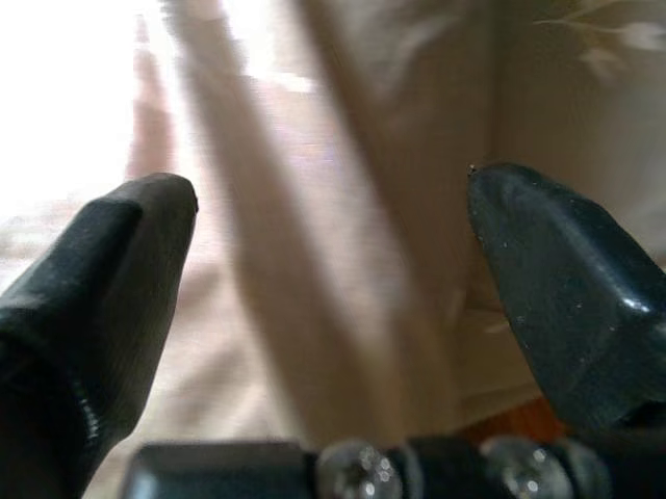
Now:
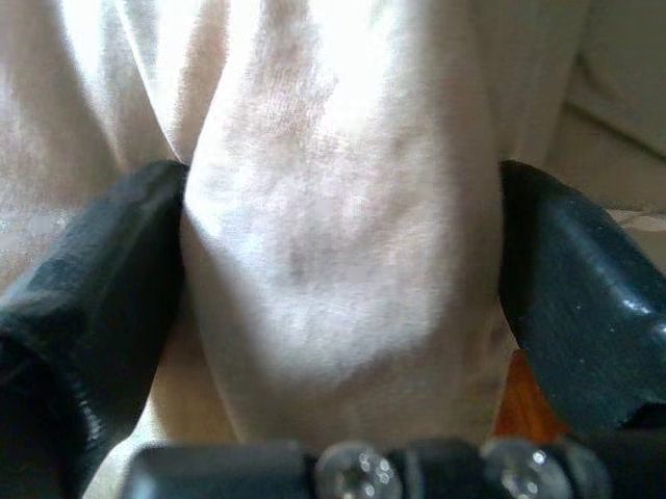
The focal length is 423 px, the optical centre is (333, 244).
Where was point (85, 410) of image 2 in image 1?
on the gripper
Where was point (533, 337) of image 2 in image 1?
on the gripper
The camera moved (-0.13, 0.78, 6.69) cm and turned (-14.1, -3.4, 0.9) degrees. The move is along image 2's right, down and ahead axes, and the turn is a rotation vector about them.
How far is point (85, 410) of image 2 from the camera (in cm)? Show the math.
In image 1: it moves with the camera, so can't triangulate
Depth ~ 5.7 cm
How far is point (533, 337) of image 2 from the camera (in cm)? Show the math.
In image 1: it moves with the camera, so can't triangulate
Depth ~ 7.1 cm
